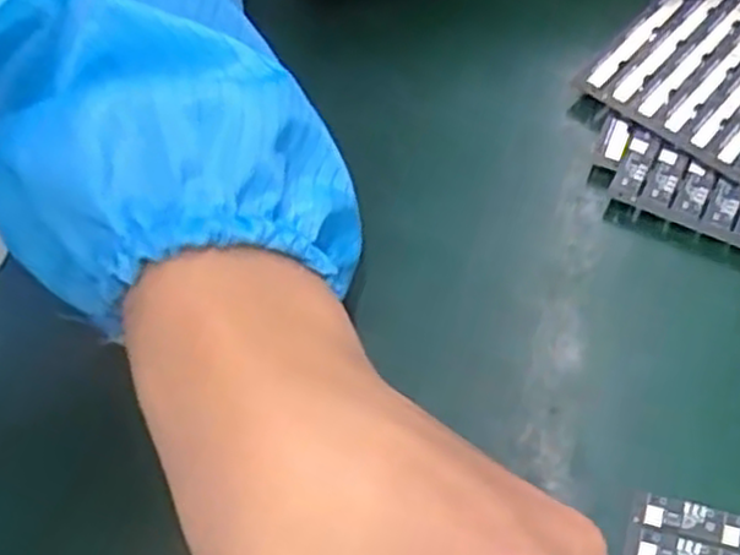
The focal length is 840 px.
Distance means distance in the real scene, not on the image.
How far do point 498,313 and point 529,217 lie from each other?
0.135ft

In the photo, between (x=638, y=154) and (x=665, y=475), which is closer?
(x=665, y=475)

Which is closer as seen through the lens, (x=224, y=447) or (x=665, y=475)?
(x=224, y=447)

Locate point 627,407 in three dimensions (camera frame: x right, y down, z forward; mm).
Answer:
(86, 43, 271)

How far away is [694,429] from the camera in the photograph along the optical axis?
26.3 centimetres

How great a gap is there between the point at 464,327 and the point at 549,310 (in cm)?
3.1

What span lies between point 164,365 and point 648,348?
159 millimetres

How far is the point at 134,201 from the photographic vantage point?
0.762ft

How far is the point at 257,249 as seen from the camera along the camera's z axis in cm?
23.4

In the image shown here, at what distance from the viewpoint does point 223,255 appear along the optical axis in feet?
0.74

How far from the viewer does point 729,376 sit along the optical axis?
0.27 m

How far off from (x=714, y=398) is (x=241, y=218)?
161 mm

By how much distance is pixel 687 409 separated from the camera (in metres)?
0.27

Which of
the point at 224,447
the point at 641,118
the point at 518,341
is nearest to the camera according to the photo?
the point at 224,447

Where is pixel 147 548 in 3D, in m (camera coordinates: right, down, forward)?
(-0.065, 0.082, 0.267)

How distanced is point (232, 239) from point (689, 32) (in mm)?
222

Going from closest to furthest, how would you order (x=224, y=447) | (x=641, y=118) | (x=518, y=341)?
(x=224, y=447)
(x=518, y=341)
(x=641, y=118)

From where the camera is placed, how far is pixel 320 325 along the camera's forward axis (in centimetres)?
22.6

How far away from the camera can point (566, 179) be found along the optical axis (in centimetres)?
32.4

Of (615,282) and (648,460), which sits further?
(615,282)

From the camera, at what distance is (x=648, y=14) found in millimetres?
353

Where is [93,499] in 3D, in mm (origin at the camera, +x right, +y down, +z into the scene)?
(-82, 69, 276)

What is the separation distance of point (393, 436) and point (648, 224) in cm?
16.1
